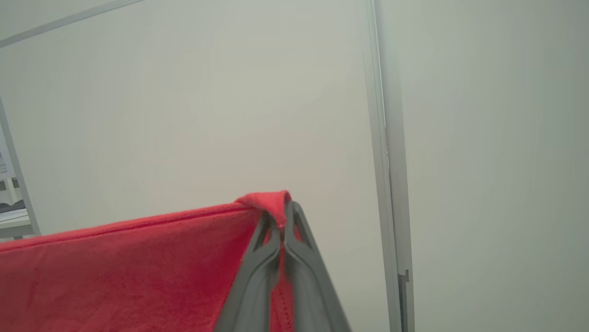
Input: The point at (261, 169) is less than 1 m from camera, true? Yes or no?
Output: Yes
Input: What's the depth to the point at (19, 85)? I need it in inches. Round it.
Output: ~21 in
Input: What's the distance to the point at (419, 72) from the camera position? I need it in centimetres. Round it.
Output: ~47 cm
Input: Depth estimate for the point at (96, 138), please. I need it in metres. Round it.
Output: ~0.54 m
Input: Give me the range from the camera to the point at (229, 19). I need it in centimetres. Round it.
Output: ~47 cm
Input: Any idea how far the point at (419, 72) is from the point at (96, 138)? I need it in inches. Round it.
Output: ~26 in
